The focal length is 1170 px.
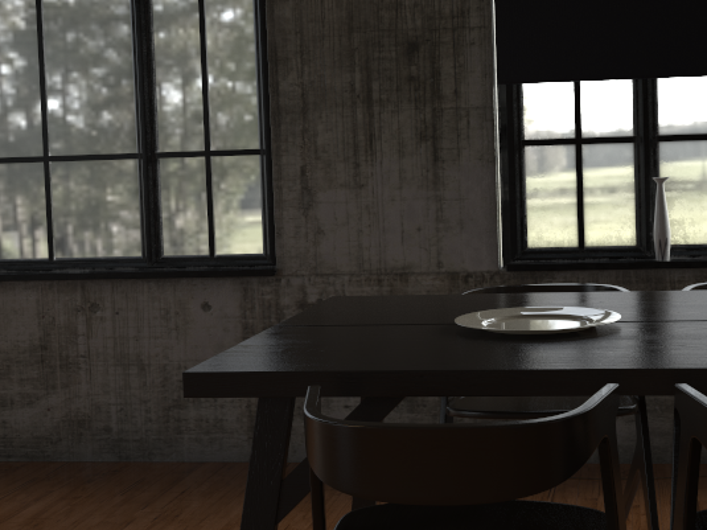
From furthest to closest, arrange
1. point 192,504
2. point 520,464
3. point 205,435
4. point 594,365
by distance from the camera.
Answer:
point 205,435
point 192,504
point 594,365
point 520,464

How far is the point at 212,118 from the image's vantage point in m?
6.14

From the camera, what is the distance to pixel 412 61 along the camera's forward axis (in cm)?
578

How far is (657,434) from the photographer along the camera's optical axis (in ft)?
18.6

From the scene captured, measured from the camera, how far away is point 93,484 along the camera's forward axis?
5.92 meters

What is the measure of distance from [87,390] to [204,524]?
1.45 meters

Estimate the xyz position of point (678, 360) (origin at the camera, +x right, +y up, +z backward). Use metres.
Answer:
(0.84, -0.25, -2.98)

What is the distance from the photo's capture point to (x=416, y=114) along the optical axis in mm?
5795

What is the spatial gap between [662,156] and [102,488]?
3.16 m

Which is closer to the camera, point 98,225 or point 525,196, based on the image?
point 525,196

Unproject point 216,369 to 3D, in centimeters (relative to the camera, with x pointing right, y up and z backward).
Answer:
(-36, -28, -318)

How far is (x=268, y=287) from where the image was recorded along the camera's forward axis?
19.9 ft

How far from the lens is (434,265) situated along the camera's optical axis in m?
5.85

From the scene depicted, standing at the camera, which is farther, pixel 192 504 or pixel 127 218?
pixel 127 218

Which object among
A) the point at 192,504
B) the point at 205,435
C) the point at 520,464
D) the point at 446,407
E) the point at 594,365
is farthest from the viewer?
the point at 205,435

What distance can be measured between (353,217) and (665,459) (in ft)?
6.41

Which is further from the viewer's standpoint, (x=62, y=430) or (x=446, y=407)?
(x=62, y=430)

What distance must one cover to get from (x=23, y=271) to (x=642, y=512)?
3.47 meters

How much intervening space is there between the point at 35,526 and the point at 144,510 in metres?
0.46

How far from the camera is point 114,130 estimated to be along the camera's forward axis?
627 cm

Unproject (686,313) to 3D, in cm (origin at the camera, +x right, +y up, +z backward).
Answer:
(109, -16, -378)

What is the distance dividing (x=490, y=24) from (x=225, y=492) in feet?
8.46

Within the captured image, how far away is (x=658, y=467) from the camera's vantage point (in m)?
5.62
